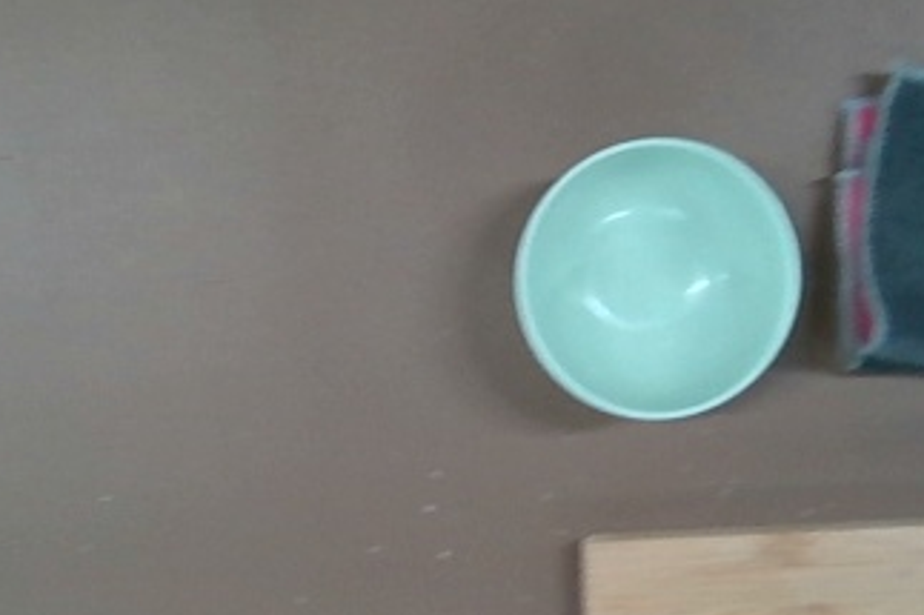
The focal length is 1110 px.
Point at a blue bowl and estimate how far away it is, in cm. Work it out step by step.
Position in the image: (659, 261)
Endpoints: (516, 278), (799, 278)
Size in the image = 799 - 516 = 283 px
Real size ≈ 12.0 cm
Depth = focal length × real size / size in the image = 1110 × 12.0 / 283 = 47.1 cm
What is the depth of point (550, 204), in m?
0.475
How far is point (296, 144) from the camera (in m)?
0.523
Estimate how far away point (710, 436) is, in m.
0.533
